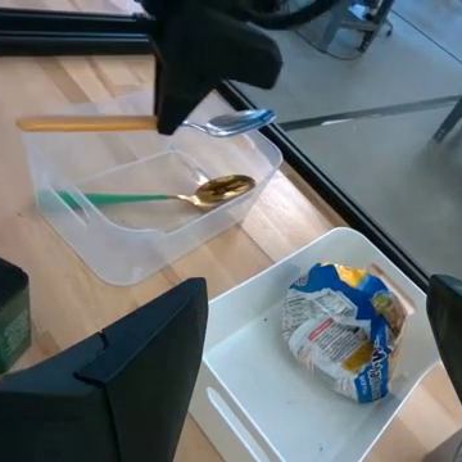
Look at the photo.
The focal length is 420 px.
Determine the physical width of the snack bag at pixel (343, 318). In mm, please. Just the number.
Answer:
88
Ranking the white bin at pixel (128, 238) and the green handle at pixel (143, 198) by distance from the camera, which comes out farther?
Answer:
green handle
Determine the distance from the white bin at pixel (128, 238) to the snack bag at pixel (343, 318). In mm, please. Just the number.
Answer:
164
